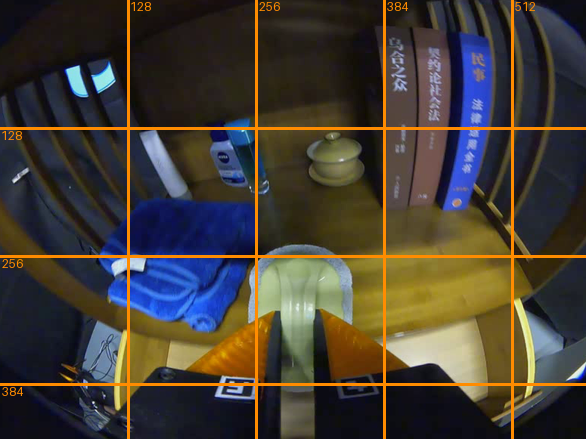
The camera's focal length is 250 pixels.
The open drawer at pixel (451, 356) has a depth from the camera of 24.4 centimetres.
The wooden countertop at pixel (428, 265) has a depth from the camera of 24.6 centimetres.
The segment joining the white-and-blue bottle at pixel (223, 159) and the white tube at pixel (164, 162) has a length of 10.4 centimetres.
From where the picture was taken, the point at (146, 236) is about 27.8 centimetres away.
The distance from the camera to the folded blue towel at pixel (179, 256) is 24.2 centimetres.
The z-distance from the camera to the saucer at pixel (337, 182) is 37.3 centimetres.
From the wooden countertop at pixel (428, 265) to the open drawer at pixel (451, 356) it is 18.1 centimetres.
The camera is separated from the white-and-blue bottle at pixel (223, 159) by 39.4 centimetres.
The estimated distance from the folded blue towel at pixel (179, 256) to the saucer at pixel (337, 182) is 25.5 centimetres.
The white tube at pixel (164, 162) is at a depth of 36.6 centimetres.
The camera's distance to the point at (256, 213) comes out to 33.4 centimetres.
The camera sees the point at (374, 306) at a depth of 22.7 centimetres.
